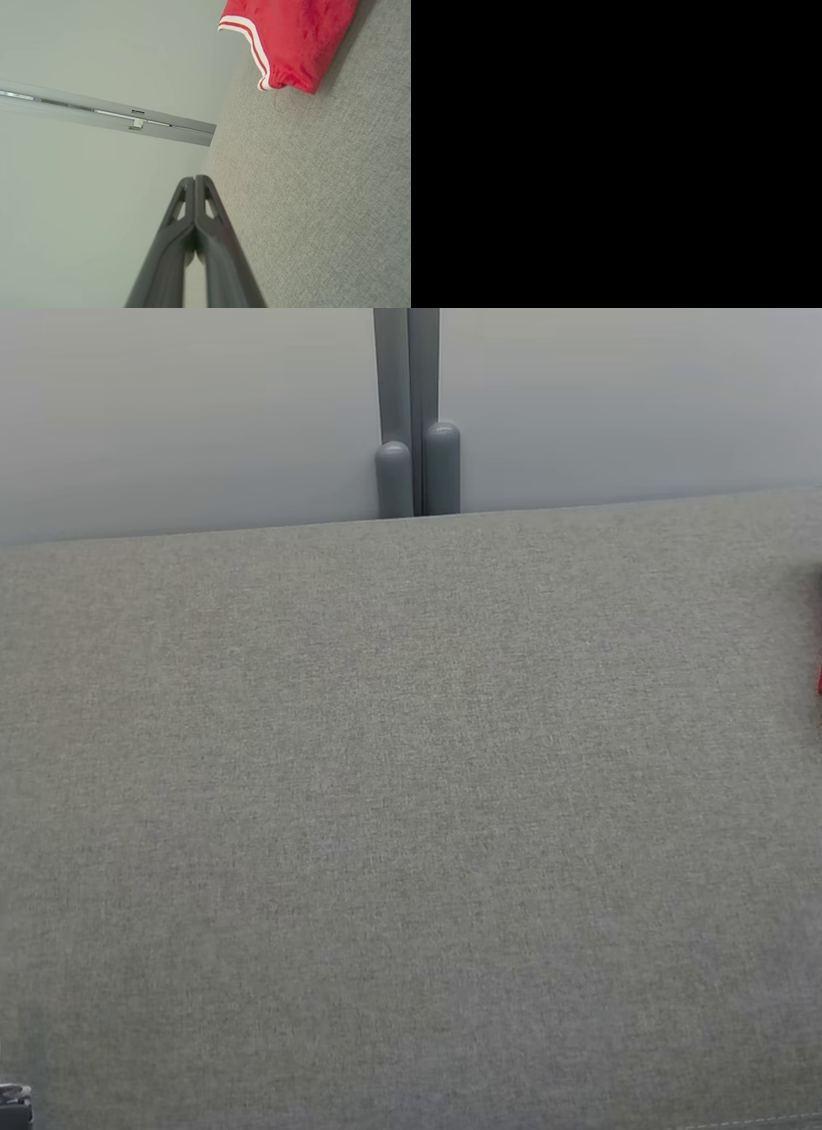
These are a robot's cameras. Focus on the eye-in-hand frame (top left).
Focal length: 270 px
Is pixel <299, 269> set back farther from the camera than pixel <382, 43>? Format: JSON
Answer:
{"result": true}
Pixel <273, 98> and the garment at <296, 20>: which of them is farther from the lens? Format: JSON
Answer:
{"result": "pixel <273, 98>"}
Compute the depth of pixel <408, 120> in camera coordinates. (Unit: centimetres) Format: JSON
Answer:
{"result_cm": 14.3}
Roughly how far is pixel <277, 21> from pixel <299, 269> in the actual scene (centimetres)? Format: JSON
Answer:
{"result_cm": 17.2}
From the camera, how far is pixel <277, 21> (centimetres)? Format: JSON
Answer:
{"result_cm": 19.0}
Of pixel <346, 150> and pixel <300, 102>, which lies nearer to the camera? Format: JSON
Answer:
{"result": "pixel <346, 150>"}
Calculate the distance from pixel <408, 120> to the garment at <296, 20>. (Unit: centimetres) Format: JSON
Answer:
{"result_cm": 8.6}
